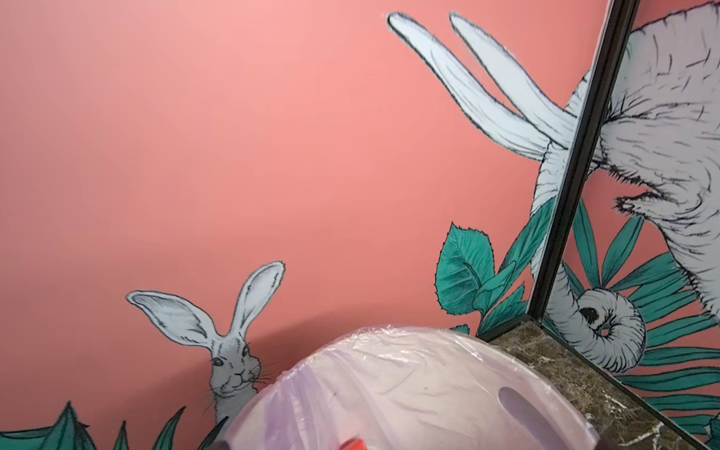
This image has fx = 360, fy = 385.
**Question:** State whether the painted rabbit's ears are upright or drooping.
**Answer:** The rabbit's ears are upright and spread apart.

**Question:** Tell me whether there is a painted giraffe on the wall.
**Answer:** No, there is no giraffe in view.

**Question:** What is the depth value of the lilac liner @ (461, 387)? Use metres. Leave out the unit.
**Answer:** 0.343

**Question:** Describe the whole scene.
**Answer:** A salmon-pink wall is painted with black-and-white animals, including a rabbit and an elephant, among green leaves. In front of it is a rounded, pale object covered in thin, shiny lilac plastic. A dark-framed panel and a brown marbled ledge are on the right.

